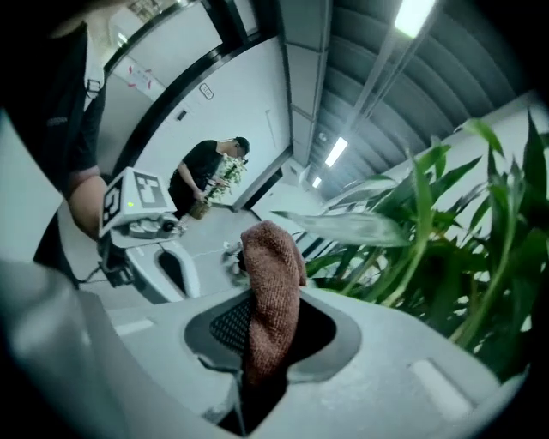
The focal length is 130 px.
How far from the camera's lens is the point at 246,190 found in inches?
178.87

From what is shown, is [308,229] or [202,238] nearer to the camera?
[308,229]

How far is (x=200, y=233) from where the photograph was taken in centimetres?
233.5

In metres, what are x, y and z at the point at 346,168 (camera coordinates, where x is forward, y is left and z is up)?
(3.112, -1.886, 1.363)

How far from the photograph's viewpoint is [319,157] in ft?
12.091

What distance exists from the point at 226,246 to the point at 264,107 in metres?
3.003

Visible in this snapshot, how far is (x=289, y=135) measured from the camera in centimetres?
364.8

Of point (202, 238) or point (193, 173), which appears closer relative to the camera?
point (193, 173)

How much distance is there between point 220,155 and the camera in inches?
47.13

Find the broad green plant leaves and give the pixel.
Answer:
(480, 249)

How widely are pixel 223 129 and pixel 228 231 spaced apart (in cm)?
232.0

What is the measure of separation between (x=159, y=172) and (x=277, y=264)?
2497mm

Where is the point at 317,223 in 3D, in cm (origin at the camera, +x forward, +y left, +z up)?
(15.9, -5.2, -0.6)

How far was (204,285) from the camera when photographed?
1.551 m

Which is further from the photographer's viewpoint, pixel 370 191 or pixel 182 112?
pixel 182 112

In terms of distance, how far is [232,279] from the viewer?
2017 mm

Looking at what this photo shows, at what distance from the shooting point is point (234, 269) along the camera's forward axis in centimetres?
224.4

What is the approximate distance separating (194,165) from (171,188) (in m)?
0.352

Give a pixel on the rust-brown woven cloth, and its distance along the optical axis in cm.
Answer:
[269, 282], 7.4 cm
